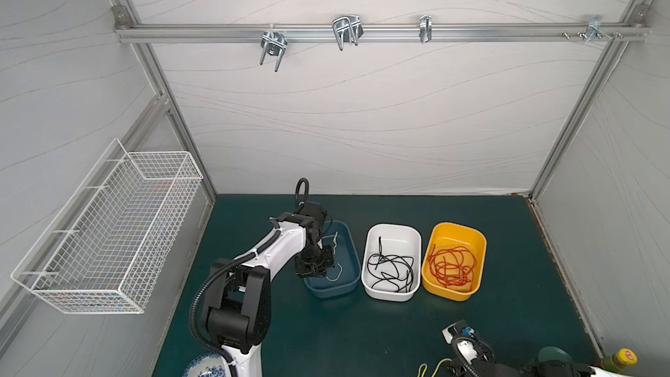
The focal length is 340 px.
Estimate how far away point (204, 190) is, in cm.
120.4
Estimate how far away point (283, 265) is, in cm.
64.2
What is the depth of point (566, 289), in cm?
100.0
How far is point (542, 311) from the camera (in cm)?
96.5
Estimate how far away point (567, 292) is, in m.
0.994
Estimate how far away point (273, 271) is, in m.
0.579
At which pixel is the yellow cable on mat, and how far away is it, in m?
(428, 365), 0.699 m
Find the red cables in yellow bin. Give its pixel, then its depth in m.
(454, 265), 1.044 m
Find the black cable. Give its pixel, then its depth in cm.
(396, 271), 102.9 cm
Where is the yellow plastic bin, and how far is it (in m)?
(453, 265), 1.045 m
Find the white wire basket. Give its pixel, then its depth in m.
(105, 257), 0.680 m
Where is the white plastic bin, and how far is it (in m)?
(392, 253), 1.064 m
